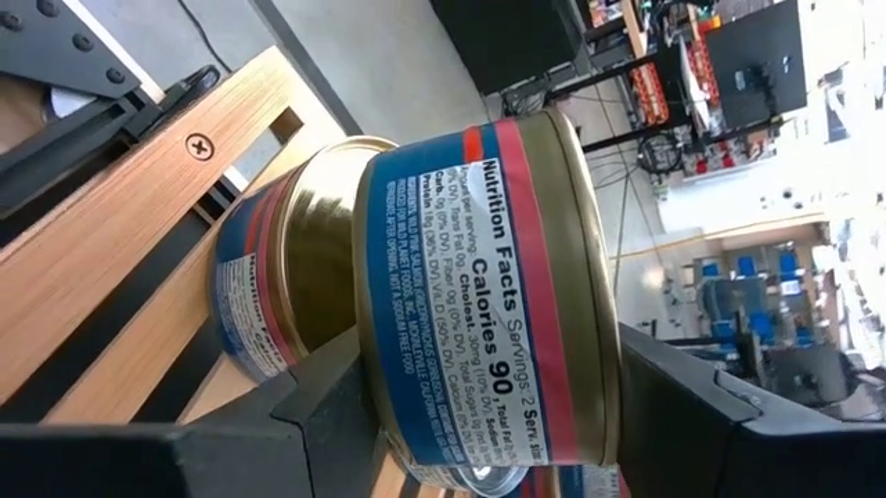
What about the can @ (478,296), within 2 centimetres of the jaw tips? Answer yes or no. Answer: No.
